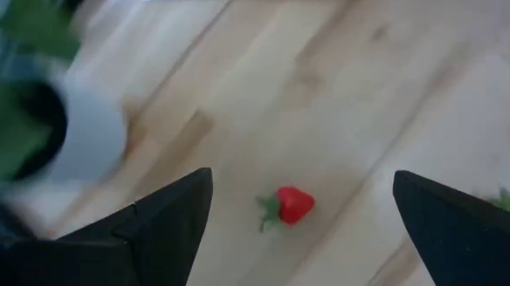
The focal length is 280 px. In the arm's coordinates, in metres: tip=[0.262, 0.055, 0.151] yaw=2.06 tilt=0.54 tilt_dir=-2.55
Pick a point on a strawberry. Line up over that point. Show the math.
Strawberry: at (290, 203)
Where the gripper would land: (300, 183)
Error right in the picture ~ -0.008 m
Error up in the picture ~ -0.016 m
Picture right, in the arm's axes = (cos(yaw), sin(yaw)) = (cos(2.06), sin(2.06)) = (-0.470, 0.883)
Picture up, in the arm's axes = (-sin(yaw), cos(yaw)) = (-0.883, -0.470)
Move = error right * picture right + error up * picture up = -0.008 * (-0.470, 0.883) + (-0.016) * (-0.883, -0.470) = (0.018, 0.000) m
Goal = tip + move = (0.262, 0.055) + (0.018, 0.000) = (0.280, 0.055) m
Length of the move = sqrt(0.018**2 + 0.000**2) = 0.018 m
Lined up already (within 0.02 m)? 0.018 < 0.02, so yes
